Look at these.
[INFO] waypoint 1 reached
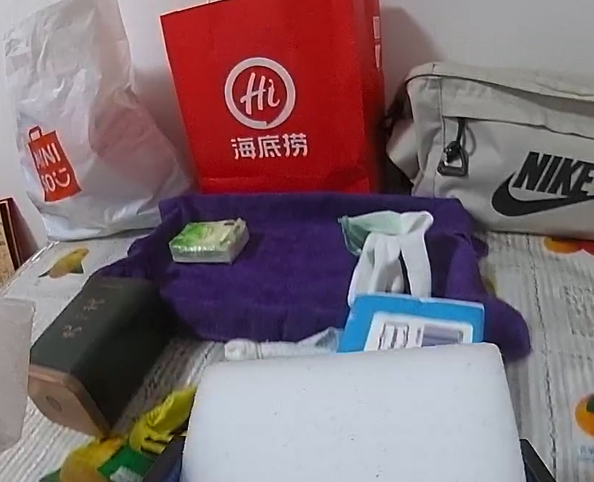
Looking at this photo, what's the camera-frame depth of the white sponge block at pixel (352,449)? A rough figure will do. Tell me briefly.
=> Estimated at 9 centimeters.
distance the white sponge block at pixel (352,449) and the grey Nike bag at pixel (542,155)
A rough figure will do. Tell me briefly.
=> About 42 centimeters apart.
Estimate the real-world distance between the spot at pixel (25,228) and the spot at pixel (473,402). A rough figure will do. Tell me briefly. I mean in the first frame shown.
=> Roughly 103 centimeters in a straight line.
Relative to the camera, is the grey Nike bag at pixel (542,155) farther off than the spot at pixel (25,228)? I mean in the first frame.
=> No.
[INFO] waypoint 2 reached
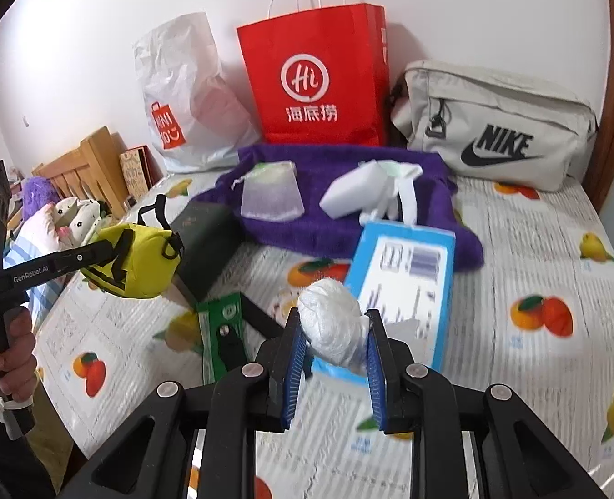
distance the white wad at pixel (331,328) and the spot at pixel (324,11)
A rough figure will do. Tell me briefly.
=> Around 43 centimeters.
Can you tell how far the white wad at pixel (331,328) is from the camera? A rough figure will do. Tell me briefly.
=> Depth: 11 centimeters.
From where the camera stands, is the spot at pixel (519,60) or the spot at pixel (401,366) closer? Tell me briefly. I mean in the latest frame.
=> The spot at pixel (401,366), by the look of it.
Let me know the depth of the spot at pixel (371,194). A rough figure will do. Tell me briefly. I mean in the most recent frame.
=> Roughly 31 centimeters from the viewpoint.
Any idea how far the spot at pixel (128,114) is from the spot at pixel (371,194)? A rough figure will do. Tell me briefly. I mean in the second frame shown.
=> Close to 90 centimeters.
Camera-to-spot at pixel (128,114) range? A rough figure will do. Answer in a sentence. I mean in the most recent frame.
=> The spot at pixel (128,114) sits about 73 centimeters away.
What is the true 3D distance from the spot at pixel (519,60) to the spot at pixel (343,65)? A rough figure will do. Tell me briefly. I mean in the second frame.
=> Roughly 34 centimeters in a straight line.
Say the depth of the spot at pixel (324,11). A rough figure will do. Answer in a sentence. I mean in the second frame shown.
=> The spot at pixel (324,11) sits about 30 centimeters away.
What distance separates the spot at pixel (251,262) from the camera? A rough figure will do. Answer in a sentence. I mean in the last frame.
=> Its depth is about 35 centimeters.
